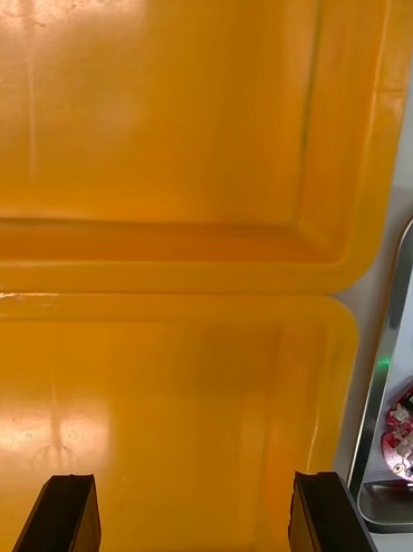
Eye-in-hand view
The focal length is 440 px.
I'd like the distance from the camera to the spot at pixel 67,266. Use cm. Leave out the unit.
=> 19.6
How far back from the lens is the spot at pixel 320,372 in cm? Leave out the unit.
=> 23.2
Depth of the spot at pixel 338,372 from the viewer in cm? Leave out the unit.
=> 23.0
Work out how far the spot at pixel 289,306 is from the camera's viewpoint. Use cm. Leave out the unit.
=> 21.5
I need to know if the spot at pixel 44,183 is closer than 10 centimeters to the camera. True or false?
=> false
